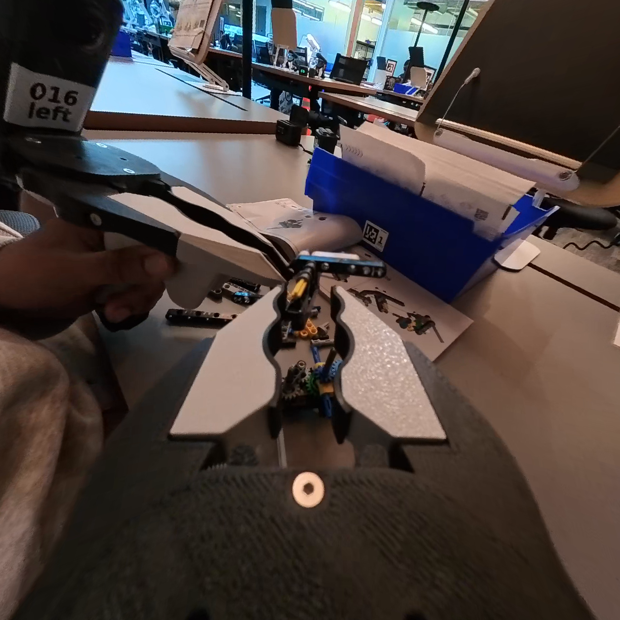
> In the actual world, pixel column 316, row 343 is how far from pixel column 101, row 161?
19.4 cm
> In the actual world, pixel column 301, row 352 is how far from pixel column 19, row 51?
23.0 cm
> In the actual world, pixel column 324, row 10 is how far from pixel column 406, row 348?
732.9 cm
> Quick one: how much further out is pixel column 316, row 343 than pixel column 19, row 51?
12.2 cm
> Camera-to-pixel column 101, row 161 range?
15.2 cm
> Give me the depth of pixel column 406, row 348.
9.0 cm
